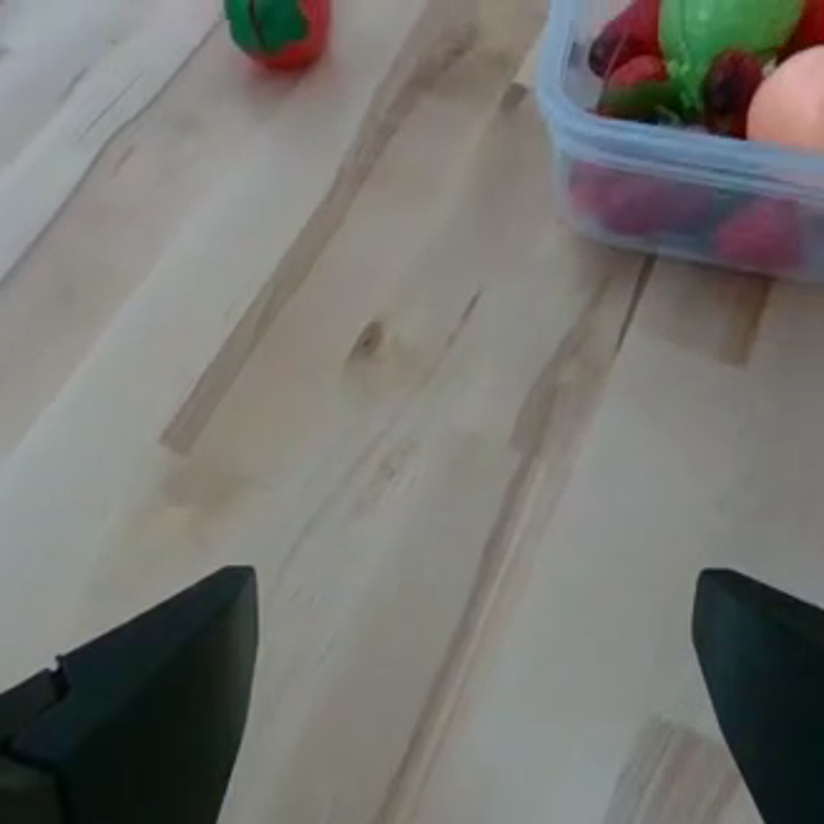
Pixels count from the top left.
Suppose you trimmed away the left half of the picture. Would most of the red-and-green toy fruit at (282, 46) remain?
No.
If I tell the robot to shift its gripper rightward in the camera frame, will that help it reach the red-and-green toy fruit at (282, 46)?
No.
